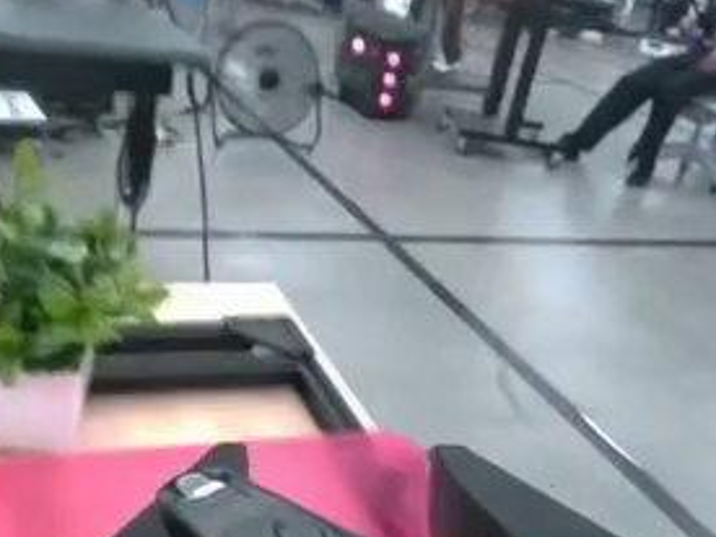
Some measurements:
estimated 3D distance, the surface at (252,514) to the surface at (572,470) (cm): 227
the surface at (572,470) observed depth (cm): 222
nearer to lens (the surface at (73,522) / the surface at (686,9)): surface at (73,522)
